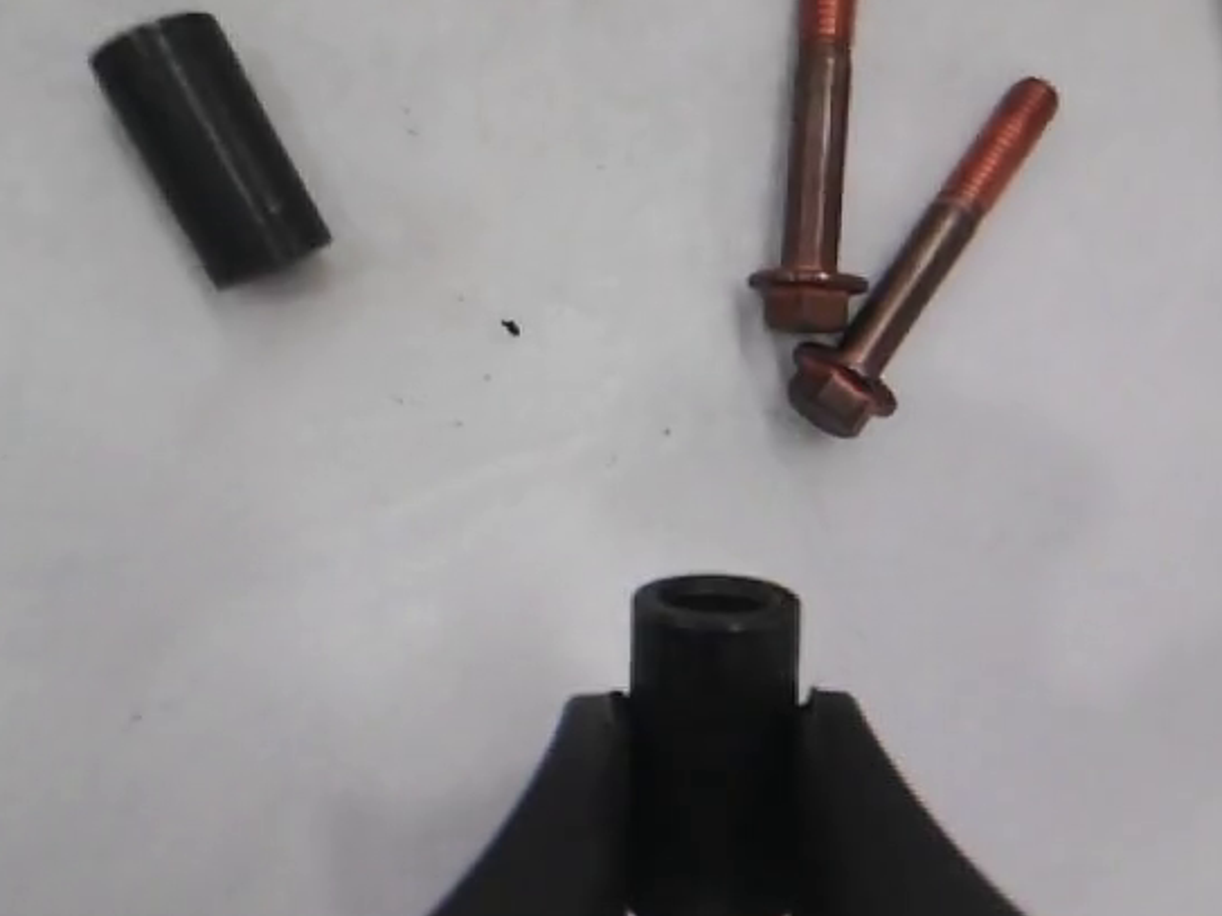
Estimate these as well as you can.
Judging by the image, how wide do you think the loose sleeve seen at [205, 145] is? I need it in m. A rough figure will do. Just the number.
0.02
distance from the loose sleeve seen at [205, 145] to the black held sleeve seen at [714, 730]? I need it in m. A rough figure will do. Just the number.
0.10
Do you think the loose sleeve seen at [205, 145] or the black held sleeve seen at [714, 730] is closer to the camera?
black held sleeve
